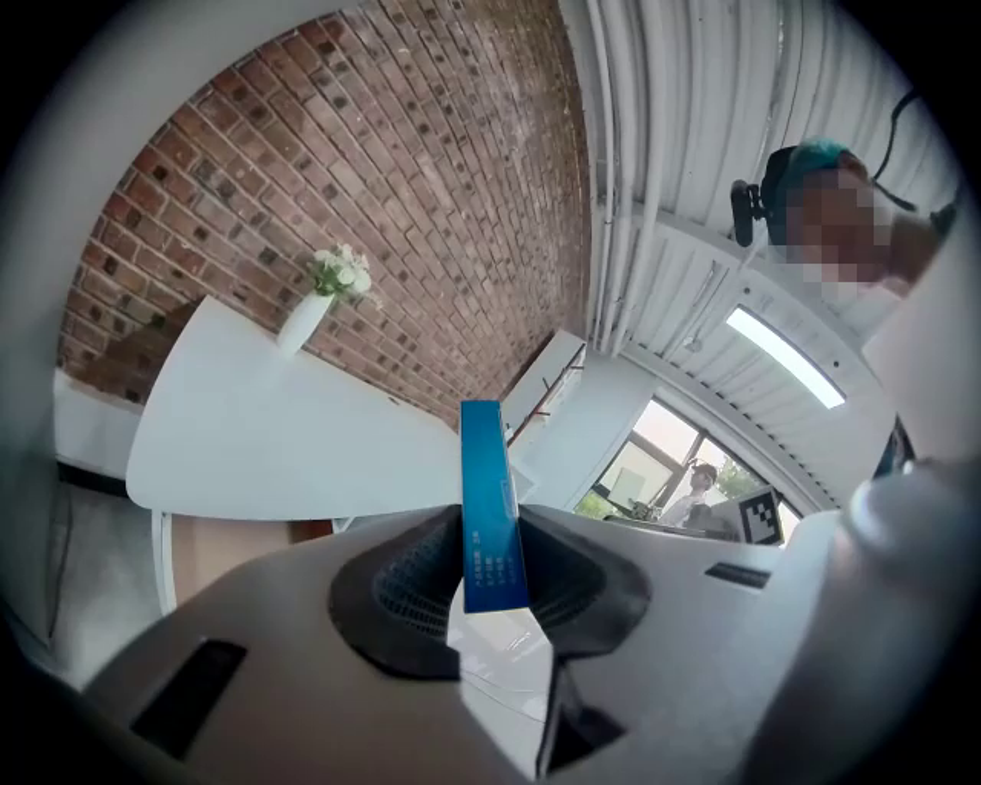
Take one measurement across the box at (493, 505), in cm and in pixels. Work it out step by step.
Real span ≈ 2.4 cm
Edges: (463, 507), (517, 504)
Apparent span = √((517 − 463)² + (507 − 504)²) = 54 px
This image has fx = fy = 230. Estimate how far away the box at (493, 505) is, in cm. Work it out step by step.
Distance = focal length × real span / apparent span = 230 × 2.4 / 54 = 10.2 cm
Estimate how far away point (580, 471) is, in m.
2.501
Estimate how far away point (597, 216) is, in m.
1.319
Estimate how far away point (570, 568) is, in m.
0.062
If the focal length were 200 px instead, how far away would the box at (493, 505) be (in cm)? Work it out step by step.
Distance = focal length × real span / apparent span = 200 × 2.4 / 54 = 8.9 cm
